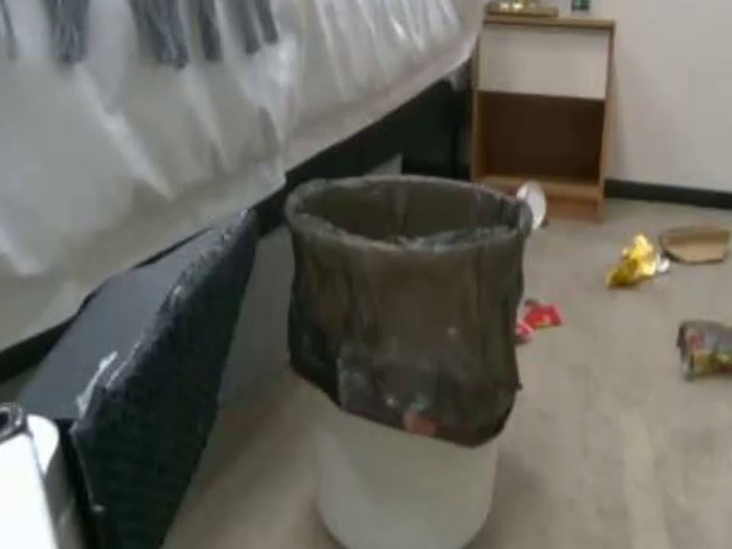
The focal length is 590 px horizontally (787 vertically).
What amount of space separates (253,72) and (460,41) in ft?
2.886

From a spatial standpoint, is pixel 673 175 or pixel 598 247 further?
pixel 673 175

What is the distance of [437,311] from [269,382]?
0.430 m

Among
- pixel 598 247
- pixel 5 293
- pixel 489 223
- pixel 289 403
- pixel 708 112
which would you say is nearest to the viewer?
pixel 5 293

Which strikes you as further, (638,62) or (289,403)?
(638,62)

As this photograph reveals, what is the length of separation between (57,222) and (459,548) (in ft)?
1.348

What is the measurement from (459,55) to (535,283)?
47.0 cm

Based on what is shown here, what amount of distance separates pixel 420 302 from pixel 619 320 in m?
0.697

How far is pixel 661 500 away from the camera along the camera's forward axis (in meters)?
0.645

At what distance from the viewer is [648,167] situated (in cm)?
173.4

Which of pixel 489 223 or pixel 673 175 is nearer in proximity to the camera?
pixel 489 223

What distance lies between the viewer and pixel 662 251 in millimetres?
1343

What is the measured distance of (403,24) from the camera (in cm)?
106.2

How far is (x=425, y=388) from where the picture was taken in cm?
49.0

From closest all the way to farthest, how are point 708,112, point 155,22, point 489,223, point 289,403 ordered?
point 155,22
point 489,223
point 289,403
point 708,112

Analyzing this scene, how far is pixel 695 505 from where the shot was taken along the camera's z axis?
0.640m

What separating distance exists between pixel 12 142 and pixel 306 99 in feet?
1.322

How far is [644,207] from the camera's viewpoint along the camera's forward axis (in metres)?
1.695

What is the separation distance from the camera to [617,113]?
172.6 cm

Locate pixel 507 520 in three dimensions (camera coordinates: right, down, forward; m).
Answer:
(0.153, 0.197, 0.626)

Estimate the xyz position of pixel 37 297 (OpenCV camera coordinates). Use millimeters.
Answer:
(-230, 12, 438)

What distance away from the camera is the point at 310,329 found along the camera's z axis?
542 mm

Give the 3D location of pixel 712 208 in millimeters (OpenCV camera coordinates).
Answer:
(1052, -147, 1672)
